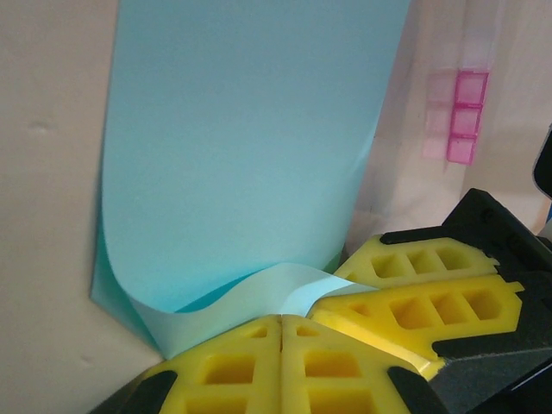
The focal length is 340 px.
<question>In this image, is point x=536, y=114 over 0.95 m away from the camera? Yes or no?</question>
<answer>no</answer>
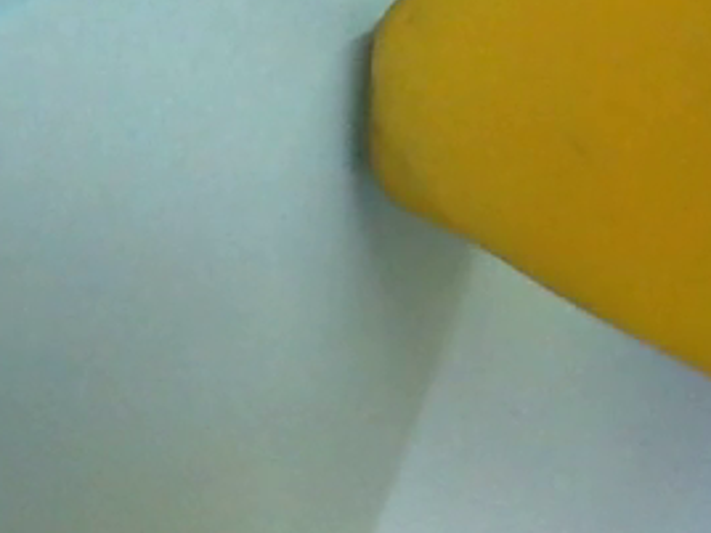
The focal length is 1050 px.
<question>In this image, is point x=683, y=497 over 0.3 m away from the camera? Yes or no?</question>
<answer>no</answer>
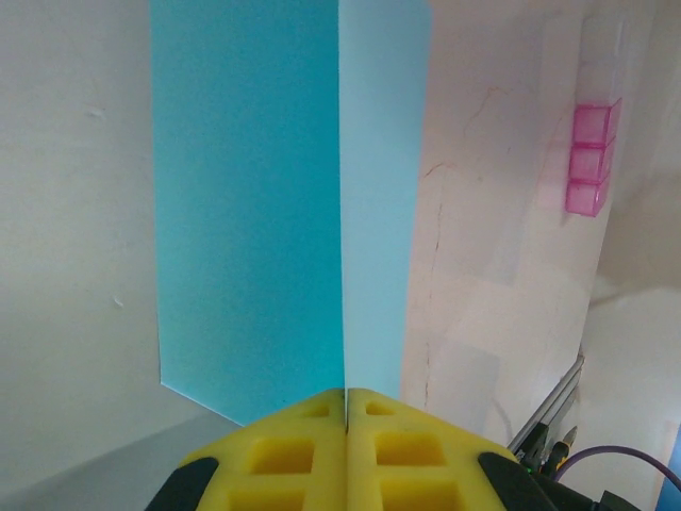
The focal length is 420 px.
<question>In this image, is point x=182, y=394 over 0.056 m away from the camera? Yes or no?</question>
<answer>yes</answer>
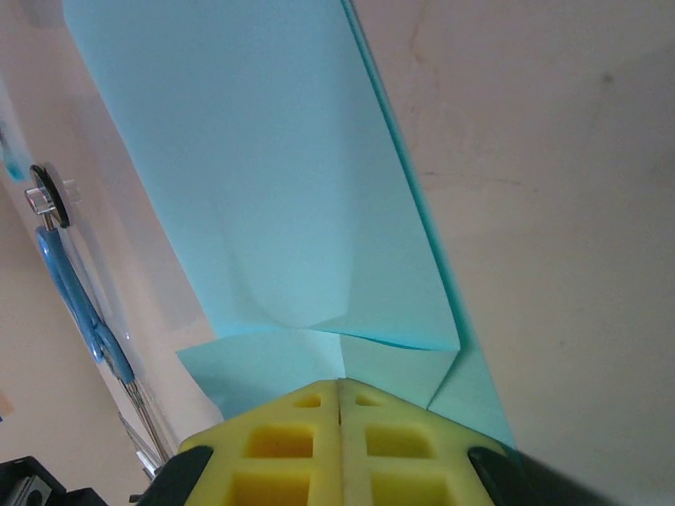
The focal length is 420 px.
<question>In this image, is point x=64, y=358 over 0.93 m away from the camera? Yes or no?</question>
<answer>no</answer>
